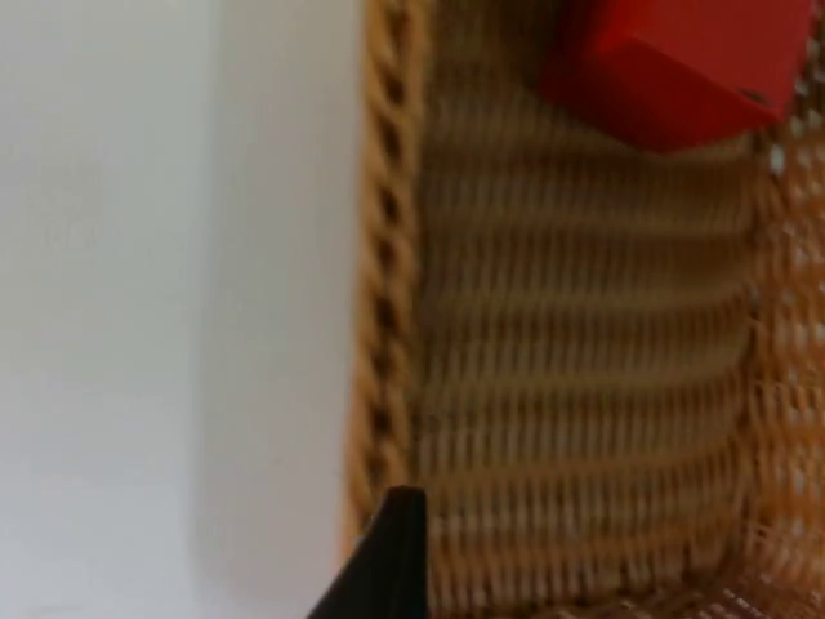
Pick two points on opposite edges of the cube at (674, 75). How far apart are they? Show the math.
Actual span ≈ 6.7 cm
Endpoints: (542, 75), (794, 75)
Span in the image = 794 − 542 = 252 px
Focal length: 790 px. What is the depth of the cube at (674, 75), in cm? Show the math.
Depth = focal length × actual span ÷ span in the image = 790 × 6.7 ÷ 252 = 21.0 cm
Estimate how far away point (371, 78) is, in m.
0.175
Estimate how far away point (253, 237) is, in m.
0.227
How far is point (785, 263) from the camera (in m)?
0.266
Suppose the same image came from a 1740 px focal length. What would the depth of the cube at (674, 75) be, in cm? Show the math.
Depth = focal length × actual span ÷ span in the image = 1740 × 6.7 ÷ 252 = 46.3 cm
